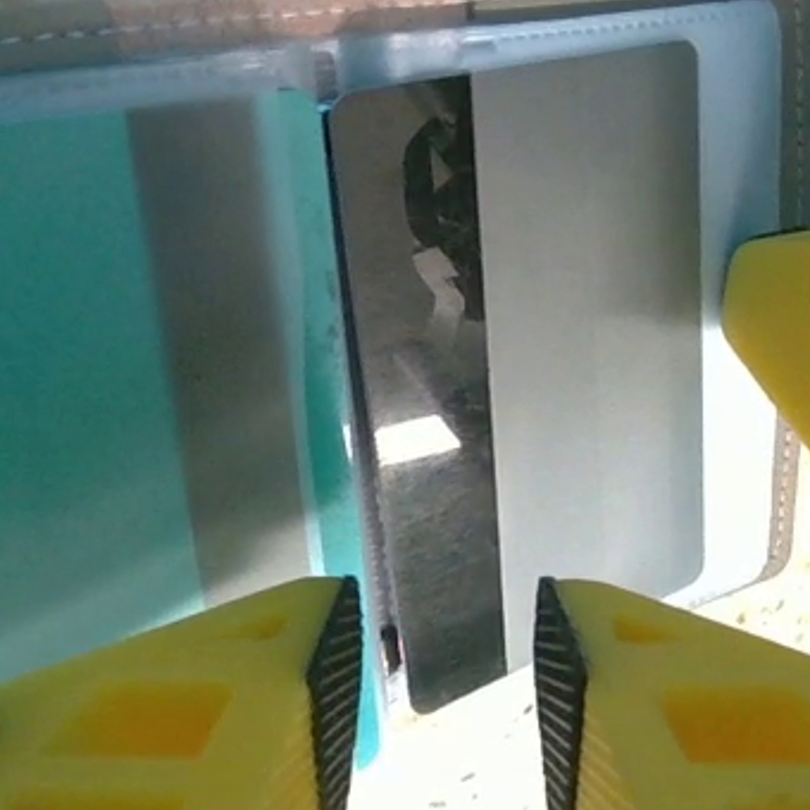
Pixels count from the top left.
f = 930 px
Which way does the dark card @ (415,430) slide in the picture if it's pulled toward the whitish card @ (589,337), left or right? right
If this photo were flipped top-to-bottom, on which side would the whitish card @ (589,337) appear, right or left? right
